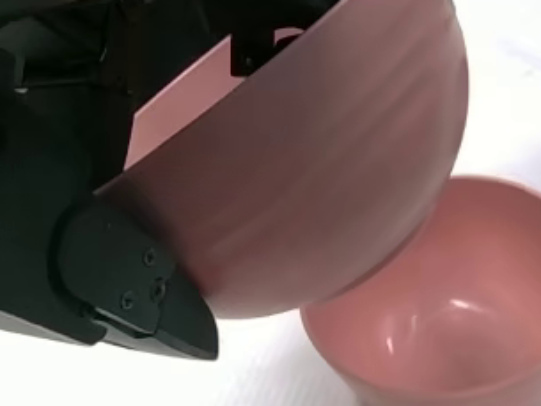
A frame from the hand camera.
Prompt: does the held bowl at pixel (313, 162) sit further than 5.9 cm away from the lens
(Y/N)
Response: Y.

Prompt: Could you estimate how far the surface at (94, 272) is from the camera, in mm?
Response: 108 mm.

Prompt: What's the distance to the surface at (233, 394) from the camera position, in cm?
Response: 35.2 cm.

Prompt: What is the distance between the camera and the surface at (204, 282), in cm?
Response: 13.4 cm.

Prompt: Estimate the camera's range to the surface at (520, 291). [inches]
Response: 12.7 in.

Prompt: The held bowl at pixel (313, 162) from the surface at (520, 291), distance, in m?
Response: 0.232 m.

